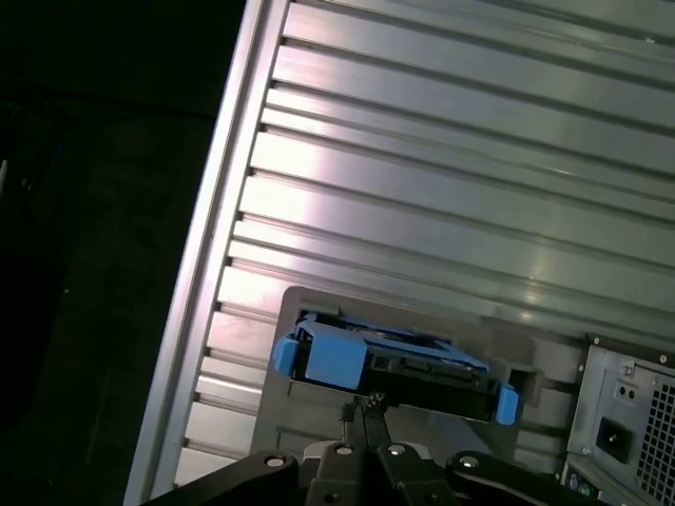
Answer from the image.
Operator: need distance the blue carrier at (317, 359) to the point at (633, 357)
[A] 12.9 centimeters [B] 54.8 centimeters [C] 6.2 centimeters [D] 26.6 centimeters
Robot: D
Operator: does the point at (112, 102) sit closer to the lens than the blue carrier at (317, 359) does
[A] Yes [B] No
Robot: B
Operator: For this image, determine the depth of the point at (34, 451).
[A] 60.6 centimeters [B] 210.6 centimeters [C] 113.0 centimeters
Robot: C
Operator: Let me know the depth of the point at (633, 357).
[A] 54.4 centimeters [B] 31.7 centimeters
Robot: B
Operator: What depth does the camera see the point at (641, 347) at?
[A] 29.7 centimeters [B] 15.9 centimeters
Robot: A
